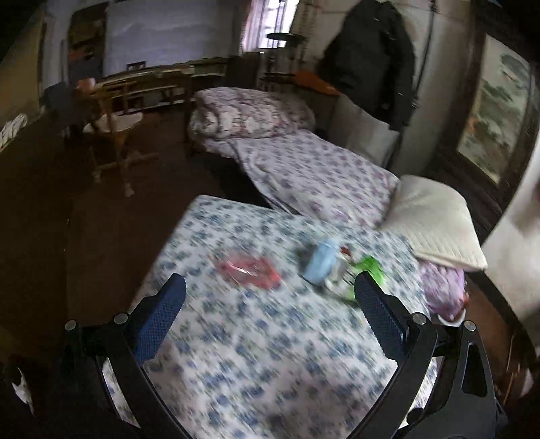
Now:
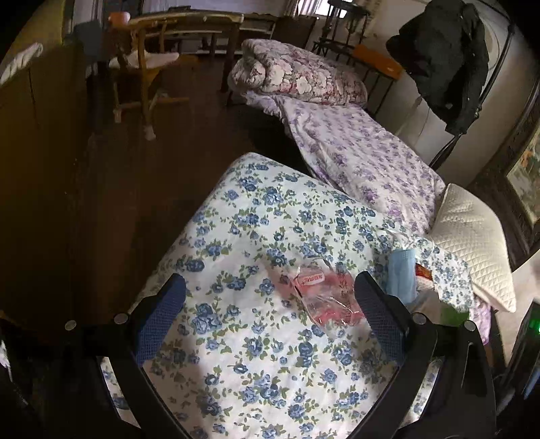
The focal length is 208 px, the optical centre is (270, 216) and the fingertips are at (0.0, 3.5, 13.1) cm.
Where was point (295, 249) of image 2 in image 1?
[232, 249]
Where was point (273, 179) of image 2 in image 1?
[215, 209]
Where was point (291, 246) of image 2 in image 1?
[229, 248]
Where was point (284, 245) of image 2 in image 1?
[224, 248]
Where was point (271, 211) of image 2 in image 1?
[214, 229]
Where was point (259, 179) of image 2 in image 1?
[206, 211]
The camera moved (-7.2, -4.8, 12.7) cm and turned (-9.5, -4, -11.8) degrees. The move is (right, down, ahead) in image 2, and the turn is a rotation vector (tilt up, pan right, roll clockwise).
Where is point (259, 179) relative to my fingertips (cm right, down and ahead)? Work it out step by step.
Same point in image 1: (206, 211)
Lens distortion: too large to triangulate
Depth ≈ 25.7 cm
Right of the camera = (x − centre x) × depth ÷ focal length = (259 − 270) × 25.7 ÷ 208 = -1.4 cm
Down from the camera = (y − centre y) × depth ÷ focal length = (179 − 216) × 25.7 ÷ 208 = -4.6 cm
From the fingertips = (right, down, depth) − fingertips = (-1.4, -4.6, 25.7) − (0.0, 3.5, 13.1) = (-1.4, -8.1, 12.6) cm
Between the fingers? no
